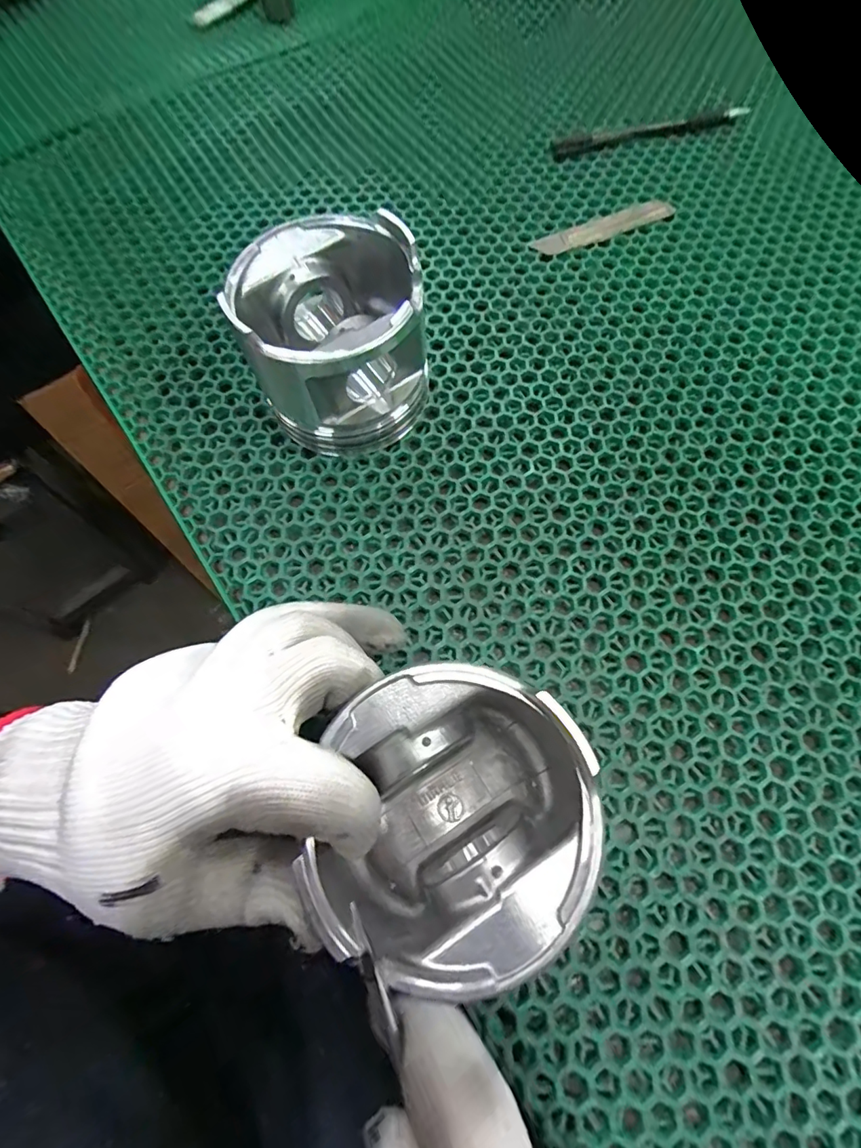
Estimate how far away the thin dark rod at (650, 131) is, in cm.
37.7
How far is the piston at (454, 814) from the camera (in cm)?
18.3
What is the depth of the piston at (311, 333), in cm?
26.3
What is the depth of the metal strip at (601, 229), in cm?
34.6
